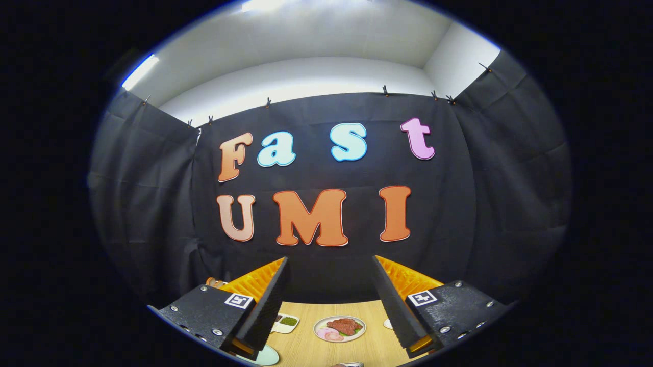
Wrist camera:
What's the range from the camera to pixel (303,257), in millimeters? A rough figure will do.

797 millimeters

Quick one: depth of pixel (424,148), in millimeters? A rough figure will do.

787 millimeters

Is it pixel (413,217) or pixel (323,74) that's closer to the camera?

Pixel (413,217)

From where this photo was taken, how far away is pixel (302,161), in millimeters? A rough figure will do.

859 millimeters

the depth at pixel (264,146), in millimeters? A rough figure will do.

906 millimeters

